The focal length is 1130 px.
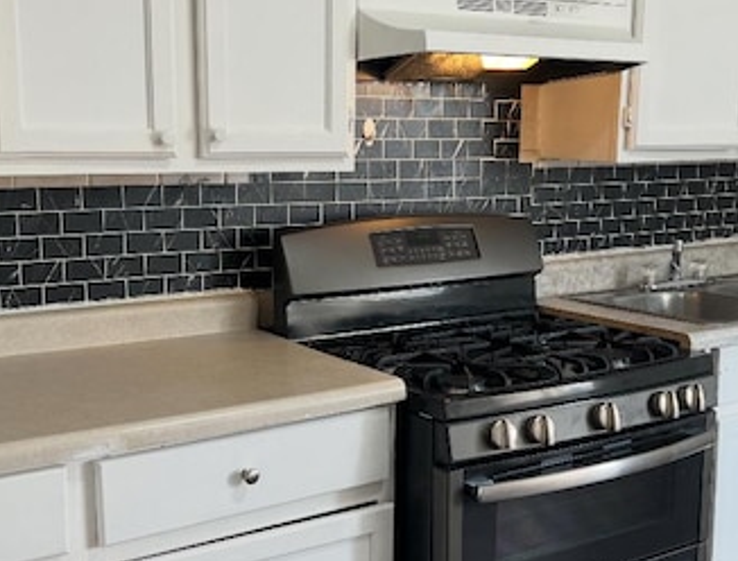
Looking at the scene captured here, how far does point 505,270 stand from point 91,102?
1.19 meters

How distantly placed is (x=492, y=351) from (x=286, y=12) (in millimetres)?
812

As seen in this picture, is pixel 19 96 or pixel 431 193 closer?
pixel 19 96

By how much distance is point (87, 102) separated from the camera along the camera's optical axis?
80.4 inches

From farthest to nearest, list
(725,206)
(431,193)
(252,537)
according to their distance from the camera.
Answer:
1. (725,206)
2. (431,193)
3. (252,537)

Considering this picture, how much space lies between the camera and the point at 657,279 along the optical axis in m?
3.30

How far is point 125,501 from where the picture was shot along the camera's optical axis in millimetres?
1834

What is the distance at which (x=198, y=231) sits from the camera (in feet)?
8.28

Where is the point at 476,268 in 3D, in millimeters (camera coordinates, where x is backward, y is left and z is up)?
(-2781, -267, 30)

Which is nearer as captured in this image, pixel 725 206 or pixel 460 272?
pixel 460 272

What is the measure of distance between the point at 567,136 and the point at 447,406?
111 cm

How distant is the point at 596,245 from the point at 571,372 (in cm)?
105

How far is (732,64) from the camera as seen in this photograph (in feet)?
9.65

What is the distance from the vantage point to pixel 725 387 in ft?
8.65

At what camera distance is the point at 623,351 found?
236cm

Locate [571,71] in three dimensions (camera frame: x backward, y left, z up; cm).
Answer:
(-282, -51, 52)

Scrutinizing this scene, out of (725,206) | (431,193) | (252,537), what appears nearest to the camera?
(252,537)

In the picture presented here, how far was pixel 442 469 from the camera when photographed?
6.74 ft

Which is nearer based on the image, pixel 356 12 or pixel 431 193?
pixel 356 12

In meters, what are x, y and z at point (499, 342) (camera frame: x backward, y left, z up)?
(-2.48, -0.29, -0.14)

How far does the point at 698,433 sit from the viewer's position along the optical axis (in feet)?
7.97

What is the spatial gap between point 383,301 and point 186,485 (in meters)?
0.86

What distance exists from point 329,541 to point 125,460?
0.44 metres
